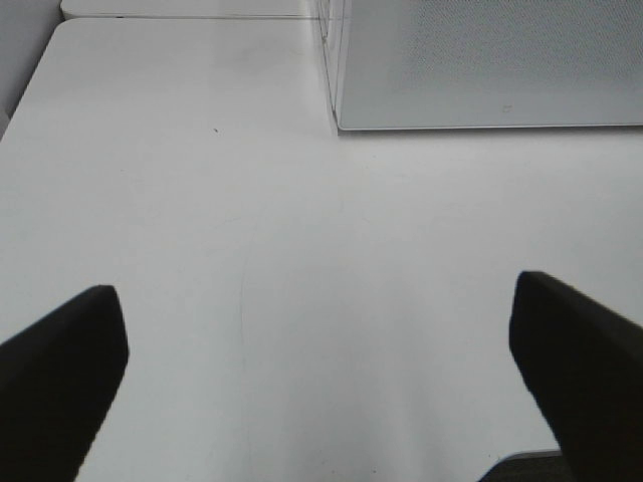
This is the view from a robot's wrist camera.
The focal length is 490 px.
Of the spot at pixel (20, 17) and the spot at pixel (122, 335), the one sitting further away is the spot at pixel (20, 17).
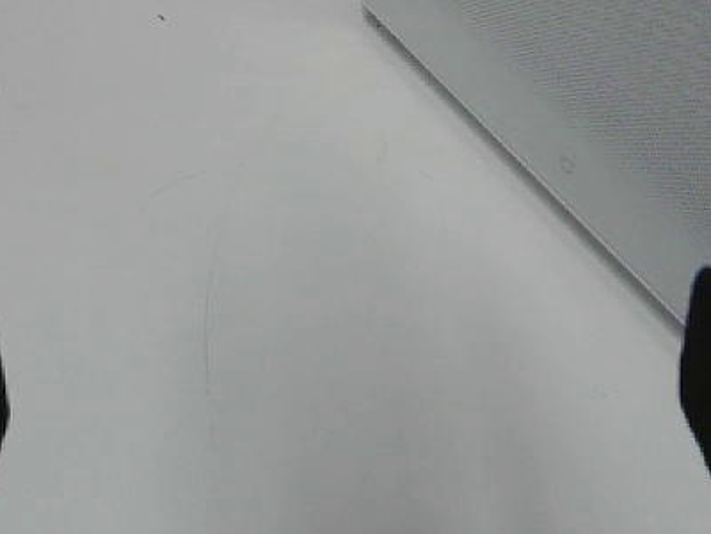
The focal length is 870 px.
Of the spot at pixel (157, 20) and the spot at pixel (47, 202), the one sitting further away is the spot at pixel (157, 20).
